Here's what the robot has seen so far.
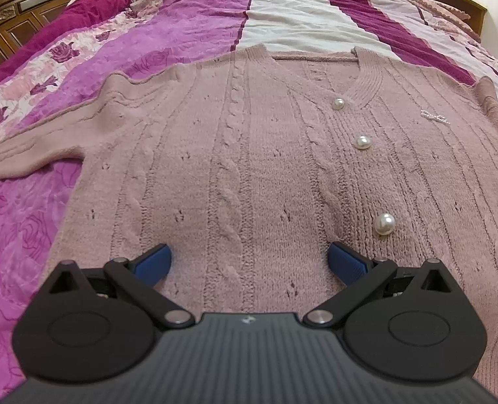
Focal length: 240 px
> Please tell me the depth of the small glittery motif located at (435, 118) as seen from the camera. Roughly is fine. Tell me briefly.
Estimated at 19 cm.
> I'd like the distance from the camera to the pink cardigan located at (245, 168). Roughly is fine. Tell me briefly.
About 17 cm.
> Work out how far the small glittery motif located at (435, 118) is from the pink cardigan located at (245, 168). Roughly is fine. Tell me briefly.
It's about 21 cm.
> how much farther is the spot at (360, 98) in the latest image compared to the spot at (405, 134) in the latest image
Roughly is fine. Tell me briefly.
4 cm, approximately.
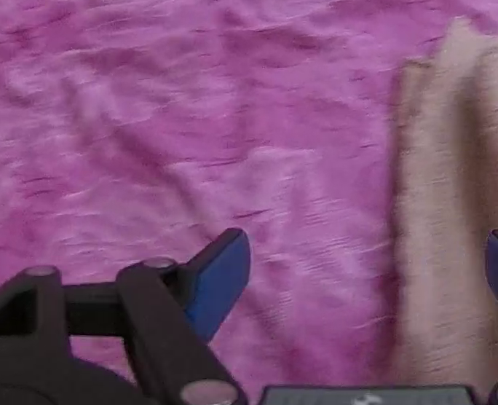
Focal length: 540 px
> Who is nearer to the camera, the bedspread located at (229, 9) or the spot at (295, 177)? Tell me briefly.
The spot at (295, 177) is closer to the camera.
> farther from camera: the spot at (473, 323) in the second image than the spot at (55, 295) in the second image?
Yep
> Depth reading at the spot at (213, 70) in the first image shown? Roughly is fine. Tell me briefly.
Maybe 29 cm.
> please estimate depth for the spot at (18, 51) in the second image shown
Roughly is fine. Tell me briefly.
29 cm or so.
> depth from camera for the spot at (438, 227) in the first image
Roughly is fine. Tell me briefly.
12 cm, roughly.
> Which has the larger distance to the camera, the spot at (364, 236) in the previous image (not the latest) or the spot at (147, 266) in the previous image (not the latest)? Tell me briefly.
It would be the spot at (364, 236) in the previous image (not the latest).
